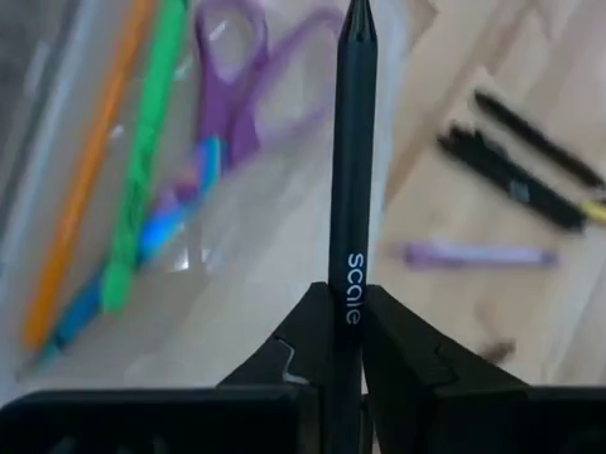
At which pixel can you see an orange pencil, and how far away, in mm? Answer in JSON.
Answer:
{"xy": [85, 170], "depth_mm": 166}

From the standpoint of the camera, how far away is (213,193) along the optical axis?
0.189 metres

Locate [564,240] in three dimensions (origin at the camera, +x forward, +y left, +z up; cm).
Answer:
(30.1, -19.6, -1.0)

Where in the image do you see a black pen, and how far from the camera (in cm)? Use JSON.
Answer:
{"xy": [351, 189], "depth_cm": 9.4}

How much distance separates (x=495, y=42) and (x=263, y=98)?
0.629 ft

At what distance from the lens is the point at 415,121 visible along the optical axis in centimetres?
24.8

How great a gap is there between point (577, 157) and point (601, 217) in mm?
53

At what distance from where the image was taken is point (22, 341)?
15.2 centimetres

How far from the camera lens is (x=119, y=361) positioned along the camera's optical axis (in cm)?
16.6

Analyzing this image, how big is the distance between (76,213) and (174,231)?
0.039m

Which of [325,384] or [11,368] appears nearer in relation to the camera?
[325,384]

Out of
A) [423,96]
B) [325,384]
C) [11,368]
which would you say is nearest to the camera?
[325,384]

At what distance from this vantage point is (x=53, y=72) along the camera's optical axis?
164 millimetres

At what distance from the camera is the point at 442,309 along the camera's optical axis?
0.243 metres

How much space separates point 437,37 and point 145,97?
0.190 metres

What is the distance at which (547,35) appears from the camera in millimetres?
318

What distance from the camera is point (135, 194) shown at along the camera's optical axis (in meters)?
0.172

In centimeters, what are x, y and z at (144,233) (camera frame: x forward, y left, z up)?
(17.3, 6.7, -0.3)

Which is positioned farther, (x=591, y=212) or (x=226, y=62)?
(x=591, y=212)

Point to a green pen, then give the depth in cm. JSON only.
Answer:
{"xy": [142, 164], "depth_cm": 17.5}
